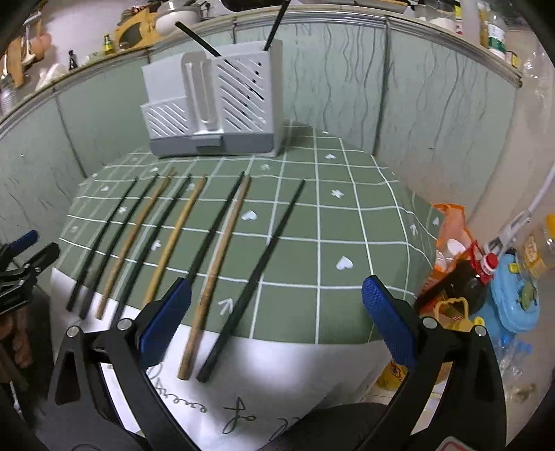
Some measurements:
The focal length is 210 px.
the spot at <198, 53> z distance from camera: 9.8 inches
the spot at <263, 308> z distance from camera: 6.2 inches
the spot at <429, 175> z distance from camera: 20.4 inches
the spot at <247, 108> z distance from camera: 10.5 inches
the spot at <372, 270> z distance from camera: 6.9 inches
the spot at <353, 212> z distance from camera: 9.0 inches
